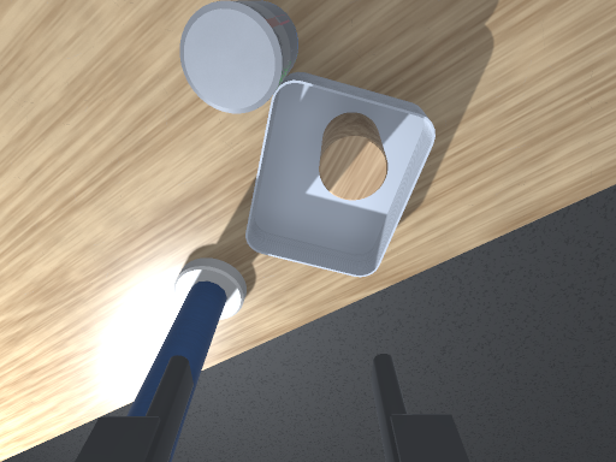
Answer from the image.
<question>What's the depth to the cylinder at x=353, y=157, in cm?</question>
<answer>30.7 cm.</answer>
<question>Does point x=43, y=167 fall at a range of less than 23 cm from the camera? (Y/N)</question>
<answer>N.</answer>
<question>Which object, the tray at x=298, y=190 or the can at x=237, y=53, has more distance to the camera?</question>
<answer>The tray.</answer>
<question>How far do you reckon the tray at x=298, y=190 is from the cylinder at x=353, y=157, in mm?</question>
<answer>Straight line: 116 mm.</answer>
